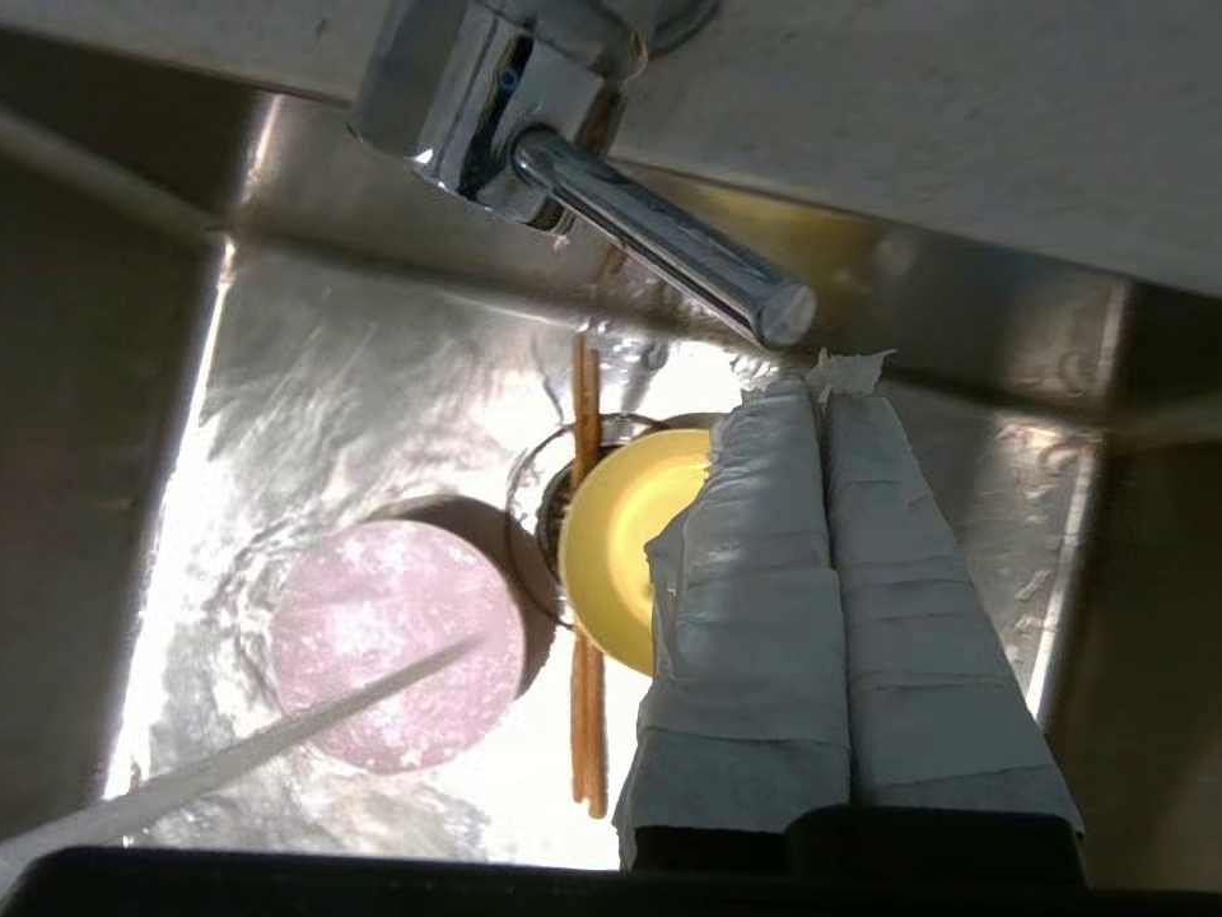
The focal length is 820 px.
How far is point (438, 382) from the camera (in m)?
0.438
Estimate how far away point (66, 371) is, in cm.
37.1
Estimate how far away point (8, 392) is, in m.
0.347
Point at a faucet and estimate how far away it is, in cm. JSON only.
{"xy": [489, 103], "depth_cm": 14.5}
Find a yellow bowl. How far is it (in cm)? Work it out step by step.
Pixel: (642, 485)
Edges: (595, 643), (652, 434)
Apparent size = √((652 − 595)² + (643 − 434)²) = 217 px
True size ≈ 11.1 cm
Depth = focal length × true size ÷ apparent size = 820 × 11.1 ÷ 217 = 41.9 cm
